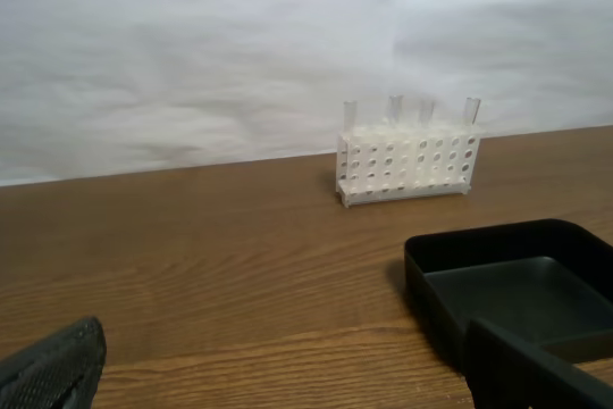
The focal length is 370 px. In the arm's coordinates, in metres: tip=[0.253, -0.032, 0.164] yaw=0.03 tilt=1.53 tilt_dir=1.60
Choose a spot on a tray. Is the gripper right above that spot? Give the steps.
Tray: at (526, 289)
Where the gripper would land: below the picture
Error right in the picture: about 0.212 m
Error up in the picture: about 0.210 m
Picture right, in the arm's axes = (cos(yaw), sin(yaw)) = (cos(0.03), sin(0.03)) = (1.000, 0.030)
Picture up, in the arm's axes = (-sin(yaw), cos(yaw)) = (-0.030, 1.000)
Move = error right * picture right + error up * picture up = 0.212 * (1.000, 0.030) + 0.210 * (-0.030, 1.000) = (0.206, 0.216) m
New position = tip + move = (0.253, -0.032) + (0.206, 0.216) = (0.459, 0.184) m
Length of the move = sqrt(0.206^2 + 0.216^2) = 0.298 m
Lined up (within 0.02 m)? 0.298 >= 0.02, so no
